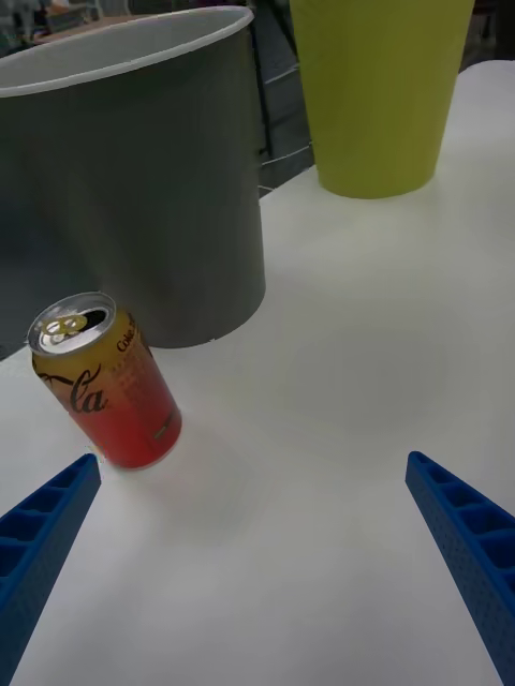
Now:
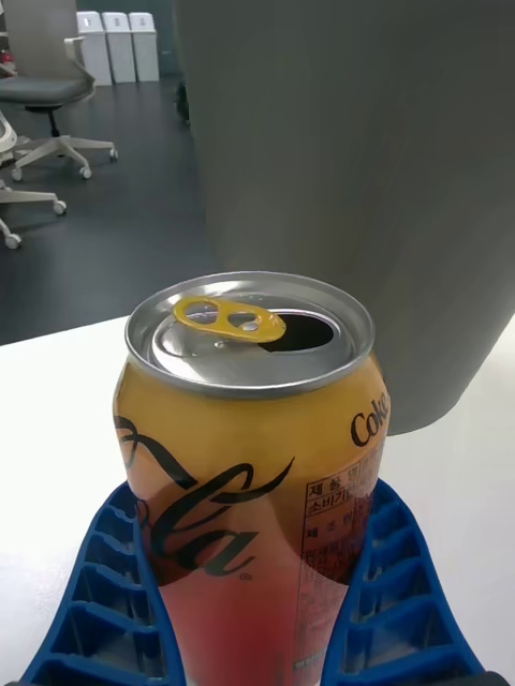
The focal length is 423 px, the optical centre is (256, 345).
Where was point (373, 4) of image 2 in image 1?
[94, 162]
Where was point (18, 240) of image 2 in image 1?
out of view
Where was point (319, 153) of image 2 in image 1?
[104, 216]
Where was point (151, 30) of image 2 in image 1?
out of view
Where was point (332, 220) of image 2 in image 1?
[126, 240]
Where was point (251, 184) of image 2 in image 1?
[83, 235]
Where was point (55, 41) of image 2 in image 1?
out of view
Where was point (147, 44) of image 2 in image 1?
out of view
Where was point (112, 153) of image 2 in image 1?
out of view
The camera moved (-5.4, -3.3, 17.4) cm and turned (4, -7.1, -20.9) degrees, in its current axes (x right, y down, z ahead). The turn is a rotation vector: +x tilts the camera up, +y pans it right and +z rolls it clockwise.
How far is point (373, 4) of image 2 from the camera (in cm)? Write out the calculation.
In image 1: (94, 162)
Lens distortion: small
With the camera's turn undone = (94, 162) rotated by (-4, 7.1, 20.9) degrees = (220, 167)
Shift in y = 167 − 4 = 163 px
Pixels from centre = 167 − 345 = -178 px
Depth = (focal length × move down − pixels from centre × move ahead) / shift = (423 × (-3.3) − (-178) × 17.4) / 163 = (-1395.9 − (-3097.2)) / 163 = 1701.3 / 163 = 10.4 cm
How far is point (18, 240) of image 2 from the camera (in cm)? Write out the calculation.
In image 1: out of view, so can't triangulate
Estimated depth ≈ 186.2 cm
